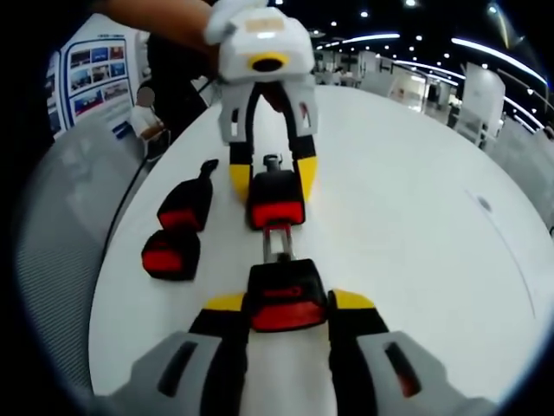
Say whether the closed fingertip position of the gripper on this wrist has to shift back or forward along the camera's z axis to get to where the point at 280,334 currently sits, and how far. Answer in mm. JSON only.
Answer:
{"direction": "back", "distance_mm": 19}

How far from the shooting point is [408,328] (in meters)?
0.10

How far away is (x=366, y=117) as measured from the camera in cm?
47.7

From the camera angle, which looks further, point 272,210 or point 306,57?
point 272,210

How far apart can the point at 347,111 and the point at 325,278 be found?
0.58 meters

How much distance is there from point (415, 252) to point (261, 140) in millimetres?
318

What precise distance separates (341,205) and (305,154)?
0.07 m

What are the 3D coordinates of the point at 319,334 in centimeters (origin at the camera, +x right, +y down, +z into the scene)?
(2.6, 8.4, 10.4)

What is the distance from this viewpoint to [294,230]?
17.3 centimetres

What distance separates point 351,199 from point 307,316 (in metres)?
0.15

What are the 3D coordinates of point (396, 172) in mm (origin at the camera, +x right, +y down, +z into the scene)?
(179, -64, 245)

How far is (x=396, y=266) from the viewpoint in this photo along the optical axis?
0.446 feet

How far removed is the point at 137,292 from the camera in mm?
123

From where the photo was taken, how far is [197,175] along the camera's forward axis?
0.26m

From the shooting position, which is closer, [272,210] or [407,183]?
[272,210]

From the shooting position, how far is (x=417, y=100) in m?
3.62

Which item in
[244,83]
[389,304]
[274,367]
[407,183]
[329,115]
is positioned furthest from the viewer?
[329,115]

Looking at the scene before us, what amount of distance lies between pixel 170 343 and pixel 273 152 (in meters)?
0.29

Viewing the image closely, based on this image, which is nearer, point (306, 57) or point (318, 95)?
point (306, 57)

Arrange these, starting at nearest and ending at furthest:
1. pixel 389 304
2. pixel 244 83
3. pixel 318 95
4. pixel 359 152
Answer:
pixel 389 304, pixel 244 83, pixel 359 152, pixel 318 95

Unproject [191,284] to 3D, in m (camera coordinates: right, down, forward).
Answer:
(-0.078, 0.062, 0.135)

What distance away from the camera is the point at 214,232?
17.6cm

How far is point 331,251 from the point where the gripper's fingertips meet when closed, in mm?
56

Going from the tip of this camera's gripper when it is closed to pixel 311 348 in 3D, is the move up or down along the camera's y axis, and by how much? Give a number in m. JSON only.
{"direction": "down", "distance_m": 0.030}

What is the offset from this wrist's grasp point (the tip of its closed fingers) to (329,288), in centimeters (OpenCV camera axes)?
(3.2, -0.3, 0.5)

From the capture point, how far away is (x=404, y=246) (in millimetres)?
150

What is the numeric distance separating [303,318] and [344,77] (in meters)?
5.83
